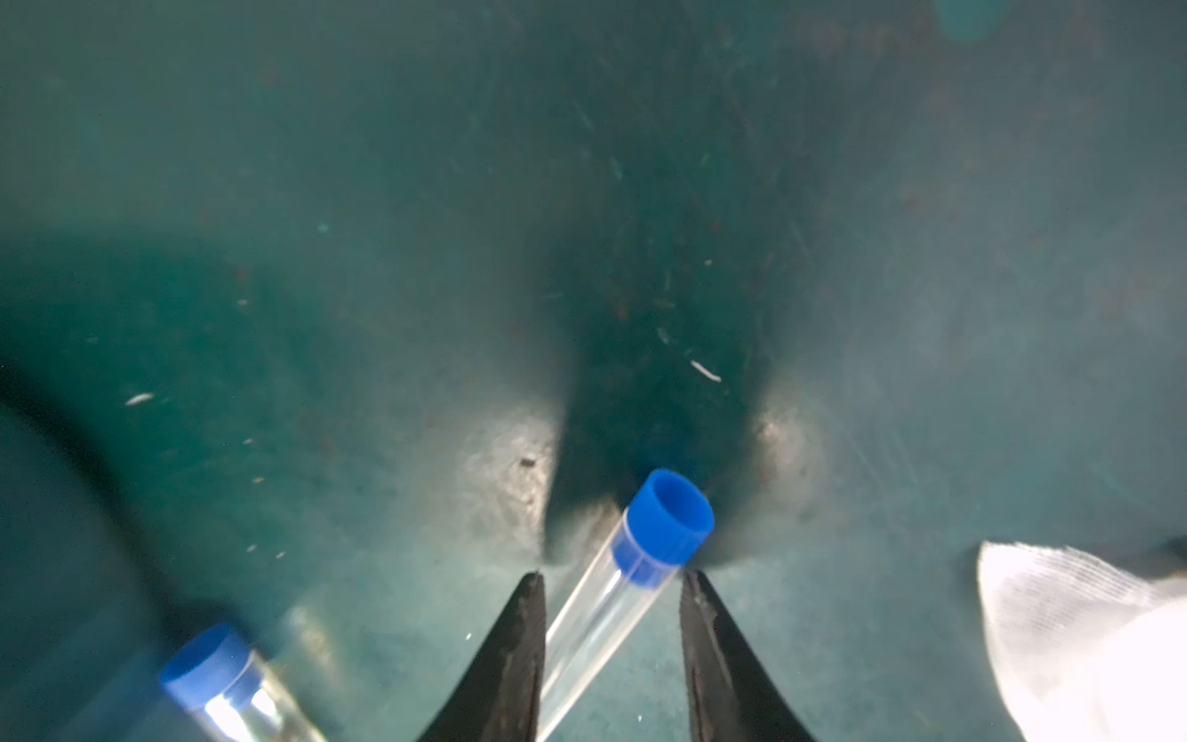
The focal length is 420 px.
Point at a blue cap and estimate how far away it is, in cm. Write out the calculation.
Location: (208, 671)
Endpoints: (185, 644), (242, 704)
Size in pixels = sqrt((242 - 185)**2 + (704 - 644)**2) = 83 px
Physical size ~ 2.1 cm
Distance from the camera = focal length * physical size / size in pixels = 420 * 2.1 / 83 = 10.6 cm
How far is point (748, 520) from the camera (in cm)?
9.6
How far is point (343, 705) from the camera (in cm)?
13.2
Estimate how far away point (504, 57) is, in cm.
7.0
